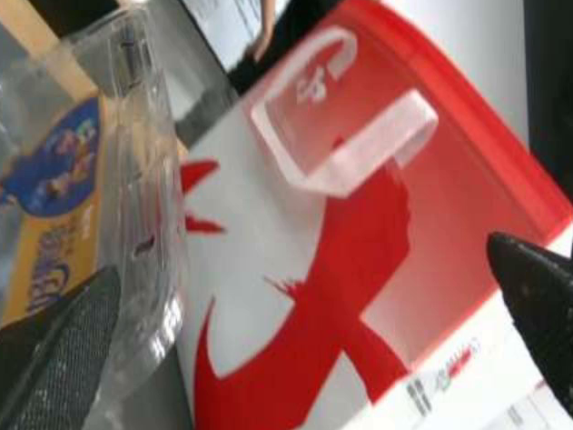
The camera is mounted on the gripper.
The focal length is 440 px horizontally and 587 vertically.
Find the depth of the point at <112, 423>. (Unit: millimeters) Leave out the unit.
268
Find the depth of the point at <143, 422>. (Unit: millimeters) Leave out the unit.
296
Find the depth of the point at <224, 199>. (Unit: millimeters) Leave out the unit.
410
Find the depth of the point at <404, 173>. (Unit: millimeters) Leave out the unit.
328
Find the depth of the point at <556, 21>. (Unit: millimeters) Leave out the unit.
3728
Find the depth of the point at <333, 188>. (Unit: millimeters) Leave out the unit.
300
